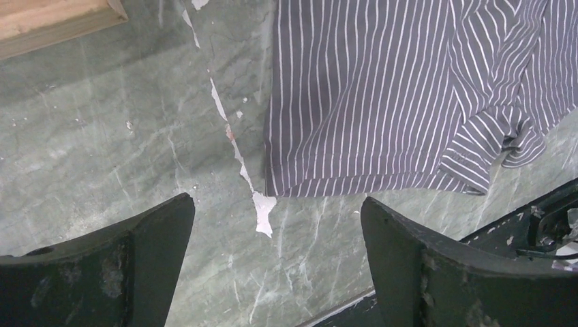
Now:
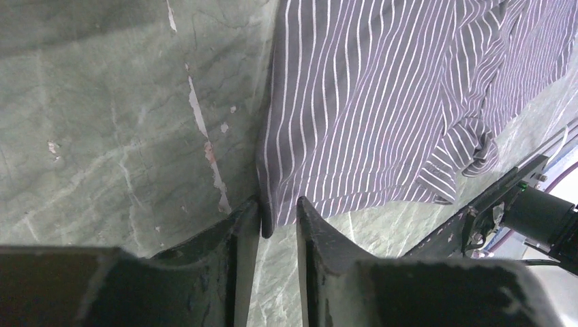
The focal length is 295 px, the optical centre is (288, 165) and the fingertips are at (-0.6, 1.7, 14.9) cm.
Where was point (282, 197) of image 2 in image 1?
[291, 171]
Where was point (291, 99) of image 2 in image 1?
[288, 89]
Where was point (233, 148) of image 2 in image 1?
[247, 129]
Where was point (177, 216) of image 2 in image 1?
[208, 180]
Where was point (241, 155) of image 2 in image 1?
[254, 135]
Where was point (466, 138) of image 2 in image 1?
[493, 126]
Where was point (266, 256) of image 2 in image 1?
[285, 224]
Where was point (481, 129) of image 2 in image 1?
[517, 116]
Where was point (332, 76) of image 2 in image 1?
[324, 69]
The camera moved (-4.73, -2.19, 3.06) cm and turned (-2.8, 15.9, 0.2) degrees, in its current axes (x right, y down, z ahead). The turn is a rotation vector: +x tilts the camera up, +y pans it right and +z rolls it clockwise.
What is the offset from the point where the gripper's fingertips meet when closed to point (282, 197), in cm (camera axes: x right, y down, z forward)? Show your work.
Match in image 1: (291, 171)
Lens distortion: small
Without the rotation = (291, 171) rotated by (2.8, -15.9, -0.2) degrees = (207, 157)
Disparity in x = 207 - 282 = -75 px
Pixels from centre = 207 - 288 = -81 px
Depth = (focal length * move right - pixels from centre * move ahead) / disparity = (295 * (-4.73) - (-81) * 3.06) / (-75) = (-1395.35 - (-247.86)) / (-75) = -1147.49 / (-75) = 15.3 cm
Right of the camera = (x - centre x) * depth / focal length = (282 - 288) * 15.3 / 295 = -0.3 cm
Down from the camera = (y - centre y) * depth / focal length = (197 - 165) * 15.3 / 295 = 1.7 cm
Offset = (right, down, depth) - fingertips = (-0.3, 1.7, 15.3) - (-0.6, 1.7, 14.9) = (0.3, 0.0, 0.4) cm
Would closing now pinch that exact spot? yes
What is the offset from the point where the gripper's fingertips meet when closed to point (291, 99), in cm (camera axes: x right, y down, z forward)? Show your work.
Match in image 1: (288, 89)
Lens distortion: small
Without the rotation = (288, 89) rotated by (2.8, -15.9, -0.2) degrees = (203, 70)
Disparity in x = 203 - 291 = -88 px
Pixels from centre = 203 - 288 = -85 px
Depth = (focal length * move right - pixels from centre * move ahead) / disparity = (295 * (-4.73) - (-85) * 3.06) / (-88) = (-1395.35 - (-260.1)) / (-88) = -1135.25 / (-88) = 12.9 cm
Right of the camera = (x - centre x) * depth / focal length = (291 - 288) * 12.9 / 295 = 0.1 cm
Down from the camera = (y - centre y) * depth / focal length = (99 - 165) * 12.9 / 295 = -2.9 cm
Offset = (right, down, depth) - fingertips = (0.1, -2.9, 12.9) - (-0.6, 1.7, 14.9) = (0.7, -4.6, -2.0) cm
Would closing now pinch that exact spot? no
